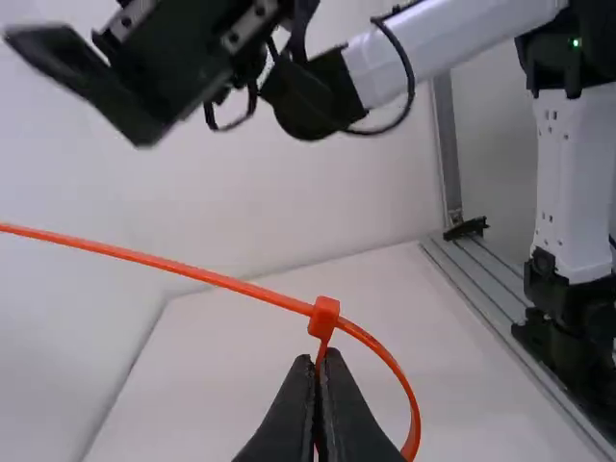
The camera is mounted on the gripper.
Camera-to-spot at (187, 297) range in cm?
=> Estimated at 99.2cm.
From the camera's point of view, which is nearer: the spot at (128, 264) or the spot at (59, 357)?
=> The spot at (59, 357) is nearer the lens.
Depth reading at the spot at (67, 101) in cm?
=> It's about 79.1cm away.
